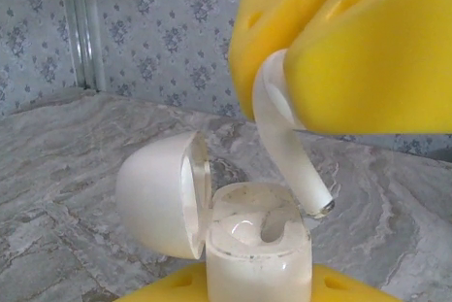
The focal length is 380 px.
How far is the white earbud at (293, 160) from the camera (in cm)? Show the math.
Physical size ≈ 3.2 cm
Endpoints: (262, 63), (311, 216)
Apparent size = √((311 - 262)² + (216 - 63)²) = 161 px
Distance = focal length × physical size / apparent size = 380 × 3.2 / 161 = 7.6 cm
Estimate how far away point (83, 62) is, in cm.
77.3
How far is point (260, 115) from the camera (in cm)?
7.1
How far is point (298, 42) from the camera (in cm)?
6.2
